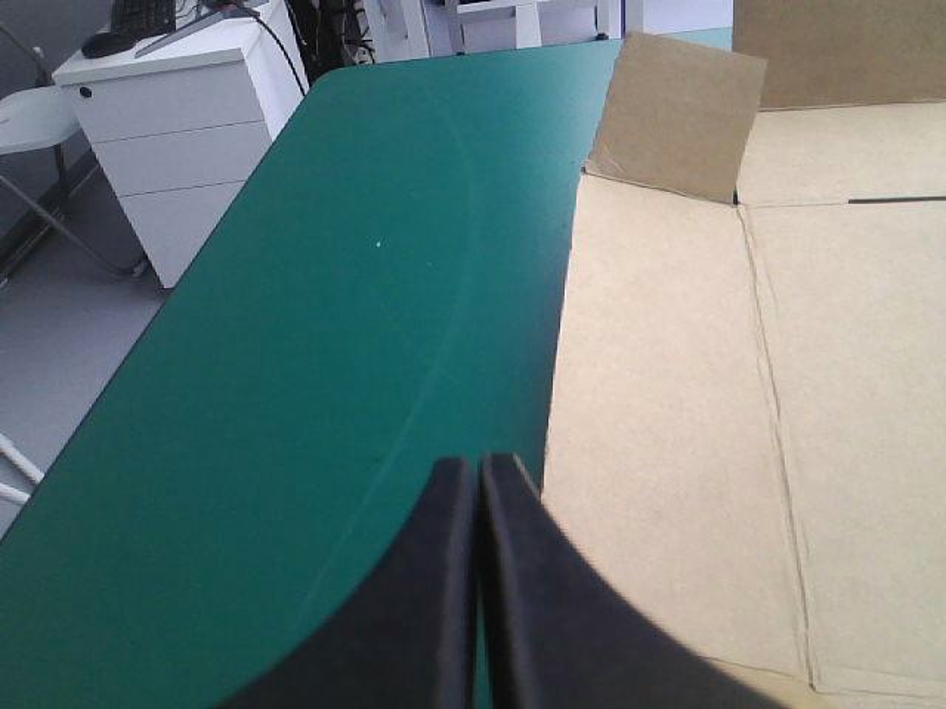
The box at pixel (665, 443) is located twenty-three centimetres from the end effector's fingertips.
